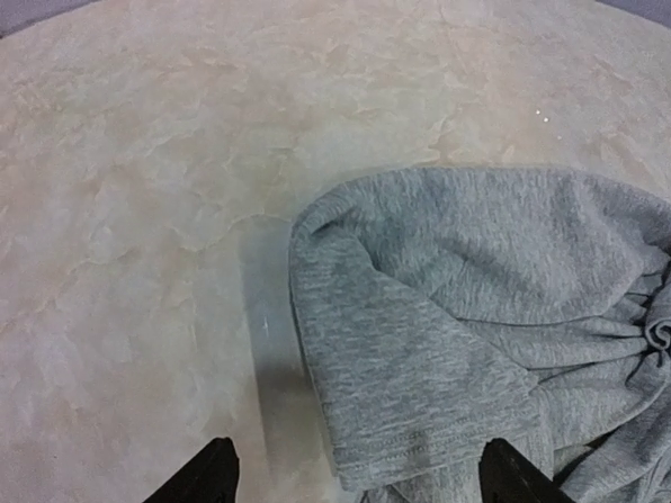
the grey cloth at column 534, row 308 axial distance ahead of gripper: 112 millimeters.
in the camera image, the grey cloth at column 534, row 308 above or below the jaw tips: Above.
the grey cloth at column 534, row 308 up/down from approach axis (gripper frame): 22 millimeters down.
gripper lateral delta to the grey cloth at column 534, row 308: 100 millimeters to the right.
